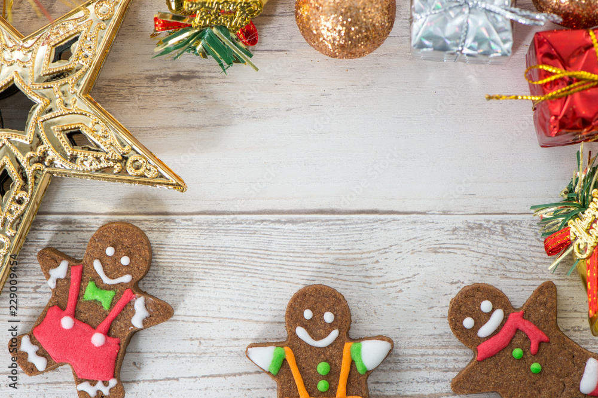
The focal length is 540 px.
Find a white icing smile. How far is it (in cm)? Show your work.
Pixel: (316, 342)
Endpoints: (296, 334), (335, 339)
Span in the image = √((335 - 296)² + (339 - 334)²) = 39 px
Actual span ≈ 1.5 cm
Depth = focal length × actual span / span in the image = 540 × 1.5 / 39 = 20.8 cm
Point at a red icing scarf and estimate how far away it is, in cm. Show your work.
Pixel: (509, 334)
Endpoints: (478, 349), (537, 327)
Span in the image = √((537 - 478)² + (349 - 327)²) = 63 px
Actual span ≈ 2.4 cm
Depth = focal length × actual span / span in the image = 540 × 2.4 / 63 = 20.6 cm
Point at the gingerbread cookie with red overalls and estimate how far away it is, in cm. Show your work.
Pixel: (92, 311)
Endpoints: (51, 369), (134, 226)
Span in the image = √((134 - 51)² + (369 - 226)²) = 165 px
Actual span ≈ 6.3 cm
Depth = focal length × actual span / span in the image = 540 × 6.3 / 165 = 20.6 cm
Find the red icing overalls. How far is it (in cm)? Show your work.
Pixel: (81, 336)
Endpoints: (71, 268), (101, 380)
Span in the image = √((101 - 71)² + (380 - 268)²) = 116 px
Actual span ≈ 4.4 cm
Depth = focal length × actual span / span in the image = 540 × 4.4 / 116 = 20.5 cm
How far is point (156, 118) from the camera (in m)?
0.209
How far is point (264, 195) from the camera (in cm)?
21.1
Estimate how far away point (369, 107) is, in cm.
21.0
